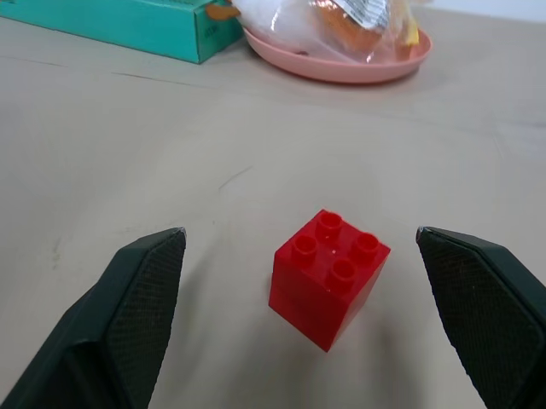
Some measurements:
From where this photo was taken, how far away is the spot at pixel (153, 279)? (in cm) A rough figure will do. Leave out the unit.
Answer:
8
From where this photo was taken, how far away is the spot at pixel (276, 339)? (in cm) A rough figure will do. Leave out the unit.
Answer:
13
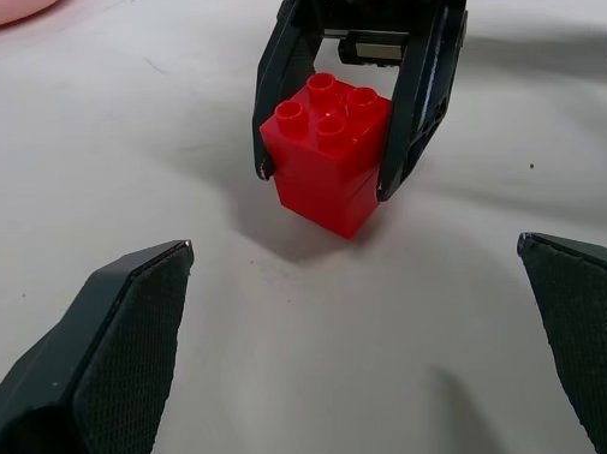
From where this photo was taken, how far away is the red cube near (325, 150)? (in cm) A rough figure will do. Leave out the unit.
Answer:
14
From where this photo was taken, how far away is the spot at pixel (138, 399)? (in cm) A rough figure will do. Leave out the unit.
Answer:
7
